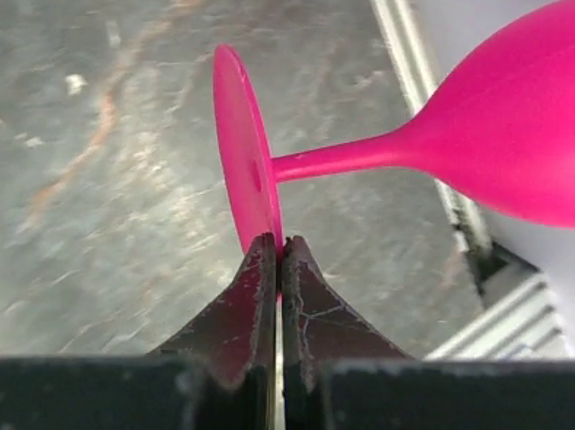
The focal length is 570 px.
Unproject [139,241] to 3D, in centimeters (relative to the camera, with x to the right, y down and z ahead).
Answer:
(-9.0, 1.6, 34.6)

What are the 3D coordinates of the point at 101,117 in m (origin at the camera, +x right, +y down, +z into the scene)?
(-0.104, -0.055, 0.315)

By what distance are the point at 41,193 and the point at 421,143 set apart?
0.756ft

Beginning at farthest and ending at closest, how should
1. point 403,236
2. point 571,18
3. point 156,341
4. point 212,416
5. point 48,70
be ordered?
point 403,236 > point 156,341 > point 48,70 > point 571,18 > point 212,416

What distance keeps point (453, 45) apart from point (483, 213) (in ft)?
0.55

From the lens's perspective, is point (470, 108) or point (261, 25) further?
point (261, 25)

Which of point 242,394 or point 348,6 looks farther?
point 348,6

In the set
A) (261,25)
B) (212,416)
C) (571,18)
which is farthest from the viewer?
(261,25)

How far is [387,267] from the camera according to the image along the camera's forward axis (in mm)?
428

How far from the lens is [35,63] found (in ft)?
0.96

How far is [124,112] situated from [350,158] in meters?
0.20

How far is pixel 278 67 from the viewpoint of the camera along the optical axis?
1.135ft

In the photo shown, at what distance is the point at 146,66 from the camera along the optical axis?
315 millimetres

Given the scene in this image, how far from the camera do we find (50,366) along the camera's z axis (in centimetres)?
3.5

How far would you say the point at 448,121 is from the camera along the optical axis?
16.3 centimetres

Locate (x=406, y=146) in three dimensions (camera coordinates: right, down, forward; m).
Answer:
(0.035, -0.020, 0.167)

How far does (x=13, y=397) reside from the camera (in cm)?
3.3

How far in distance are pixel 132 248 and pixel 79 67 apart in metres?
0.11

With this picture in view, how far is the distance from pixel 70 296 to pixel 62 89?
0.12 meters

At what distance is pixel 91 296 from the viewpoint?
0.34 metres

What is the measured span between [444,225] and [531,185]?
28.6 cm

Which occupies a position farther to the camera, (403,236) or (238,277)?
(403,236)

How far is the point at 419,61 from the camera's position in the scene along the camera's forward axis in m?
0.39
